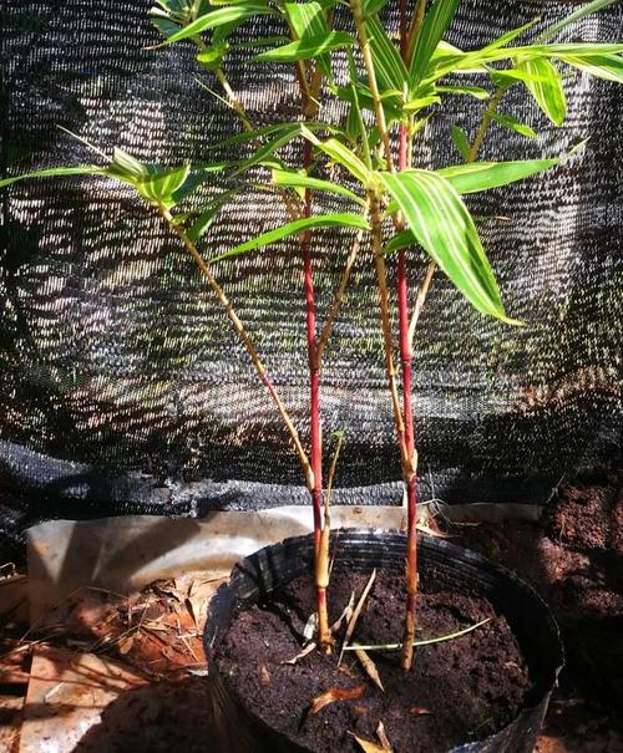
Query: wondering how long the thin bamboo-like stem near (244, 340) is
Result: 11.3 inches
Query: Hey, how wide's the sunlit leaf near (447, 235)?
Result: 1.5 inches
Query: What's the range from the camera to the red plant stem near (313, 361)?
Result: 39.8 inches
Query: how far is it the sunlit leaf near (447, 235) to the green leaf near (297, 230)
Result: 6.0 inches
Query: Tell me the distance between the camera and the green leaf near (297, 230).
Result: 34.5 inches
Query: Jaw opening for the red plant stem near (313, 361)?
Result: 0.3 inches
